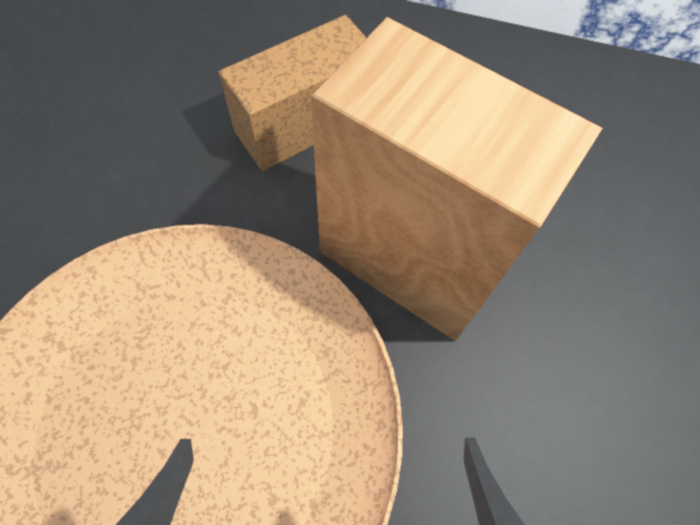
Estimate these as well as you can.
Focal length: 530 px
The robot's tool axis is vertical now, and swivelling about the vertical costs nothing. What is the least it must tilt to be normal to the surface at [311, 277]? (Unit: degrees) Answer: 39
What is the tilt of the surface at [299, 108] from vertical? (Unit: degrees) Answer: 0
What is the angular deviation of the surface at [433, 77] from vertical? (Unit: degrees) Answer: 90
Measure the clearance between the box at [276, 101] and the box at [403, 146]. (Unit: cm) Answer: 5
